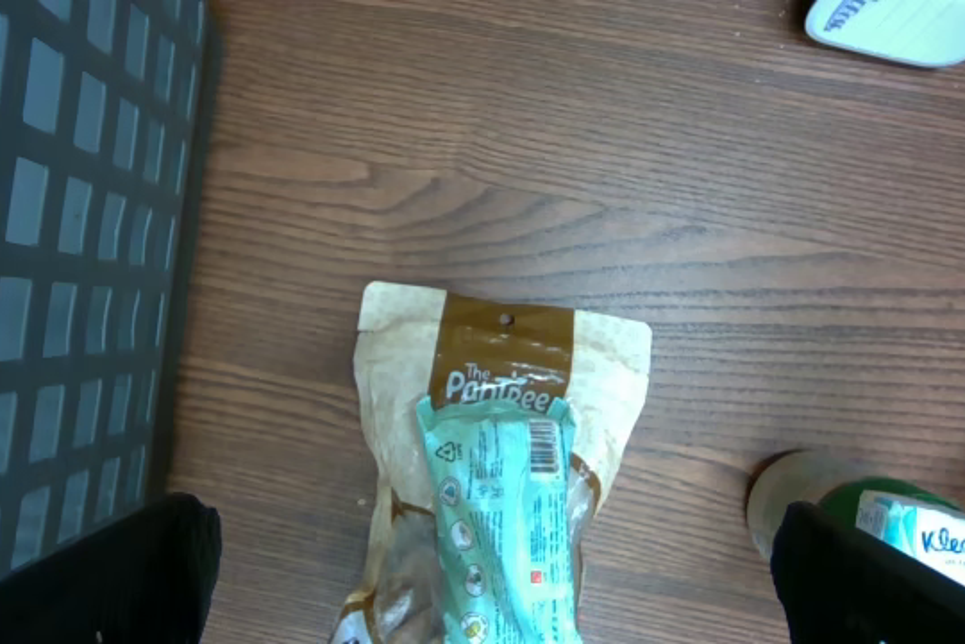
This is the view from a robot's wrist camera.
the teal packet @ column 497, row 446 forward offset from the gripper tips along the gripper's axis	14.3 cm.
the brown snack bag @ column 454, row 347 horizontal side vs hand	Left.
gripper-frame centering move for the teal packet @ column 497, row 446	Right by 0.4 cm; down by 9.5 cm.
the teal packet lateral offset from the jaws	Right by 0.4 cm.
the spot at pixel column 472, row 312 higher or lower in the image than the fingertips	Higher.
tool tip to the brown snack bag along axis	18.6 cm.
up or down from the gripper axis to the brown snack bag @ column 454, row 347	Down.
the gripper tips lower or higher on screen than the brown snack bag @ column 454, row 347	Lower.
